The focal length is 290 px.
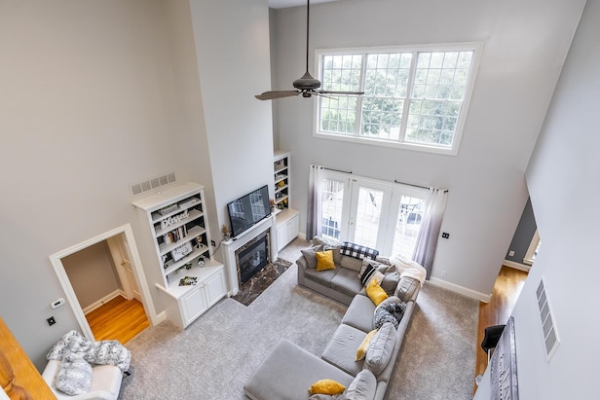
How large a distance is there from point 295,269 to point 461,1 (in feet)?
19.6

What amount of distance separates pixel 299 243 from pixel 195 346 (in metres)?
3.72

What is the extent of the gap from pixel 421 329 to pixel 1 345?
18.9 ft

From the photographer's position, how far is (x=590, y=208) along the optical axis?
2.08 metres

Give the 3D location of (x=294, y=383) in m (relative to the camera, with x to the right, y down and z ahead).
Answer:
(-0.07, 2.45, 3.88)

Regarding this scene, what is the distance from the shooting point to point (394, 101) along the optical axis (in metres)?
5.90

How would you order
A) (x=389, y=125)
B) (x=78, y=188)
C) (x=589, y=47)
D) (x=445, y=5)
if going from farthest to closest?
(x=389, y=125) → (x=445, y=5) → (x=78, y=188) → (x=589, y=47)

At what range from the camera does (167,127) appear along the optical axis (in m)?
4.89

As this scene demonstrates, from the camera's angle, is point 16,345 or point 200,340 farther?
point 200,340

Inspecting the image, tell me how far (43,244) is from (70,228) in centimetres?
36

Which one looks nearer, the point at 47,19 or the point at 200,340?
the point at 47,19

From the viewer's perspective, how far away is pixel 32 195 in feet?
12.0

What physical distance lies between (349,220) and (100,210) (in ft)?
16.8

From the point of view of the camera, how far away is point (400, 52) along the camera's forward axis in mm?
5500

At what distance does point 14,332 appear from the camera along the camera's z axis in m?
3.83

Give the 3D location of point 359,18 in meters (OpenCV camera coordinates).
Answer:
(1.14, -3.49, 5.65)

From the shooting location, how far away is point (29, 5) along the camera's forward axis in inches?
129

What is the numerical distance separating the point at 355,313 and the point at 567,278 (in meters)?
3.41

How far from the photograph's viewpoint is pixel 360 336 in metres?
4.70

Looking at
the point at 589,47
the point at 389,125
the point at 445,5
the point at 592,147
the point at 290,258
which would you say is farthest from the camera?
the point at 290,258

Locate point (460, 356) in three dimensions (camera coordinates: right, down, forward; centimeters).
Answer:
(268, 263, 492)

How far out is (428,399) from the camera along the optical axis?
427cm

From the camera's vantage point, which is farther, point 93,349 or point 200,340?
point 200,340
